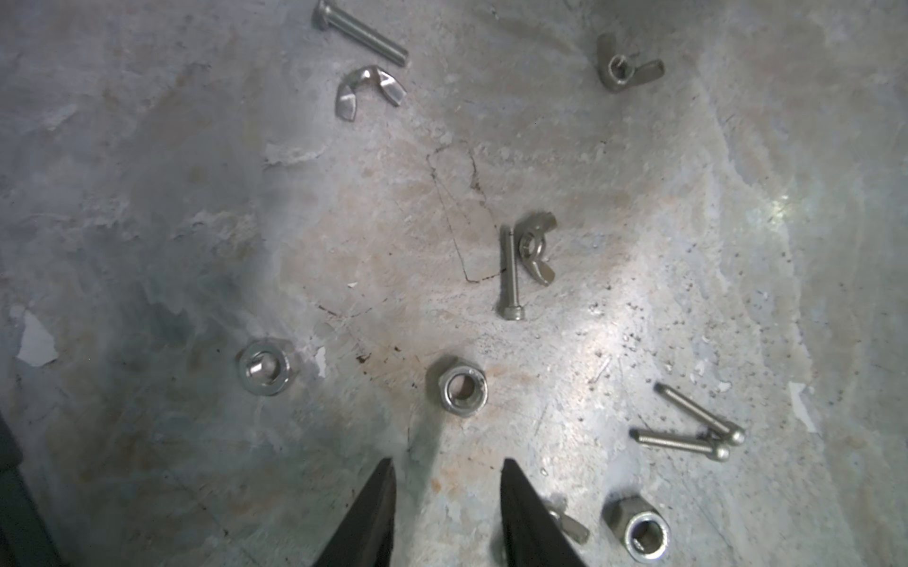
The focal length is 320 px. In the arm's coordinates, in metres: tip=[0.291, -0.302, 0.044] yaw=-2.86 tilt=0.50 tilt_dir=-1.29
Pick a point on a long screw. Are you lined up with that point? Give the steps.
Long screw: at (360, 35)
Where the gripper would land: (450, 417)
Gap right in the image ≈ -0.036 m
Gap up in the image ≈ 0.146 m
Image right, in the arm's axes = (cos(yaw), sin(yaw)) = (cos(-2.86), sin(-2.86)) = (-0.961, -0.278)
Image up, in the arm's axes = (-sin(yaw), cos(yaw)) = (0.278, -0.961)
Move = gap right · image right + gap up · image up = -0.036 · (-0.961, -0.278) + 0.146 · (0.278, -0.961) = (0.075, -0.130) m
Goal = tip + move = (0.291, -0.302) + (0.075, -0.130) = (0.366, -0.432) m
Distance to move = √(0.075² + (-0.130)²) = 0.150 m
Lined up (within 0.02 m)? 0.150 ≥ 0.02, so no
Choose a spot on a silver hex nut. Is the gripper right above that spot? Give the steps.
Silver hex nut: at (462, 387)
Where the gripper would land: (450, 417)
Gap right in the image ≈ 0.006 m
Gap up in the image ≈ 0.012 m
Image right, in the arm's axes = (cos(yaw), sin(yaw)) = (cos(-2.86), sin(-2.86)) = (-0.961, -0.278)
Image up, in the arm's axes = (-sin(yaw), cos(yaw)) = (0.278, -0.961)
Move = gap right · image right + gap up · image up = 0.006 · (-0.961, -0.278) + 0.012 · (0.278, -0.961) = (-0.002, -0.013) m
Goal = tip + move = (0.291, -0.302) + (-0.002, -0.013) = (0.289, -0.315) m
Distance to move = √((-0.002)² + (-0.013)²) = 0.013 m
Lined up (within 0.02 m)? 0.013 < 0.02, so yes
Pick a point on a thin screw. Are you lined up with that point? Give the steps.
Thin screw: at (510, 271)
Where the gripper would land: (450, 417)
Gap right in the image ≈ 0.026 m
Gap up in the image ≈ 0.057 m
Image right, in the arm's axes = (cos(yaw), sin(yaw)) = (cos(-2.86), sin(-2.86)) = (-0.961, -0.278)
Image up, in the arm's axes = (-sin(yaw), cos(yaw)) = (0.278, -0.961)
Move = gap right · image right + gap up · image up = 0.026 · (-0.961, -0.278) + 0.057 · (0.278, -0.961) = (-0.009, -0.062) m
Goal = tip + move = (0.291, -0.302) + (-0.009, -0.062) = (0.282, -0.364) m
Distance to move = √((-0.009)² + (-0.062)²) = 0.063 m
Lined up (within 0.02 m)? 0.063 ≥ 0.02, so no
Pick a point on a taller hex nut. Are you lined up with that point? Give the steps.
Taller hex nut: at (641, 533)
Where the gripper would land: (450, 417)
Gap right in the image ≈ 0.080 m
Gap up in the image ≈ -0.044 m
Image right, in the arm's axes = (cos(yaw), sin(yaw)) = (cos(-2.86), sin(-2.86)) = (-0.961, -0.278)
Image up, in the arm's axes = (-sin(yaw), cos(yaw)) = (0.278, -0.961)
Move = gap right · image right + gap up · image up = 0.080 · (-0.961, -0.278) + (-0.044) · (0.278, -0.961) = (-0.089, 0.020) m
Goal = tip + move = (0.291, -0.302) + (-0.089, 0.020) = (0.202, -0.282) m
Distance to move = √((-0.089)² + 0.020²) = 0.091 m
Lined up (within 0.02 m)? 0.091 ≥ 0.02, so no
